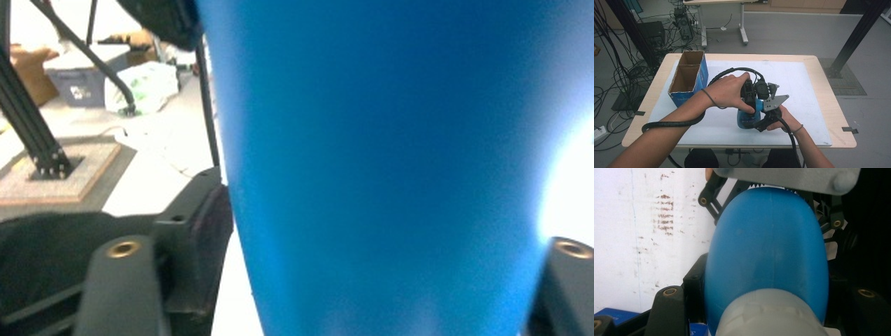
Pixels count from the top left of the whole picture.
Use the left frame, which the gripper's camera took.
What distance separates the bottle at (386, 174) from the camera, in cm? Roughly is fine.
5
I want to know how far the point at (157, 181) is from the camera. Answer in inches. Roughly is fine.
78
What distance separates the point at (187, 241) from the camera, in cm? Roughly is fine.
7
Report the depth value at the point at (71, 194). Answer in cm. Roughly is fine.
184
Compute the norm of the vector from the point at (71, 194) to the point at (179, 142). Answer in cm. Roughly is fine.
81
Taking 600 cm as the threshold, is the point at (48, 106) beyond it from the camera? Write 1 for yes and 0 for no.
0
